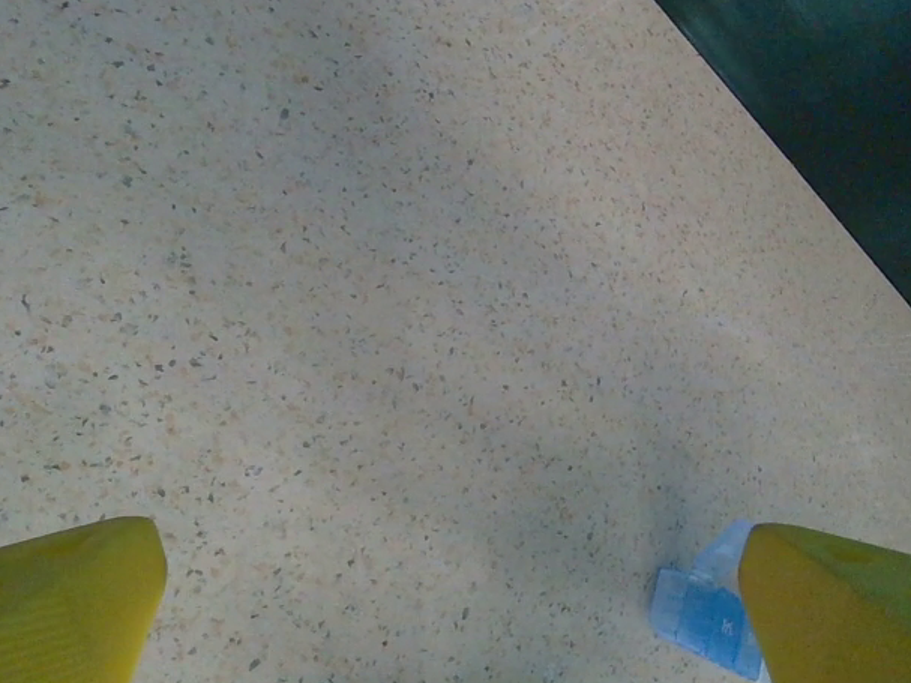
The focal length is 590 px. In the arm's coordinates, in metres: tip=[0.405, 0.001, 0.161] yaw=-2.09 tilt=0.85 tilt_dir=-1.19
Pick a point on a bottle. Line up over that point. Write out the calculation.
Bottle: pixel (700, 616)
Spot straight below the gripper: (219, 483)
Error right in the picture ~ 0.248 m
Error up in the picture ~ -0.079 m
Picture right, in the arm's axes = (cos(yaw), sin(yaw)) = (cos(-2.09), sin(-2.09)) = (-0.496, -0.868)
Picture up, in the arm's axes = (-sin(yaw), cos(yaw)) = (0.868, -0.496)
Move = error right * picture right + error up * picture up = 0.248 * (-0.496, -0.868) + (-0.079) * (0.868, -0.496) = (-0.192, -0.176) m
Target = tip + move = (0.405, 0.001) + (-0.192, -0.176) = (0.213, -0.175) m
Distance to move = sqrt((-0.192)**2 + (-0.176)**2) = 0.260 m
Lined up before moving (within 0.02 m)? 0.260 >= 0.02, so no
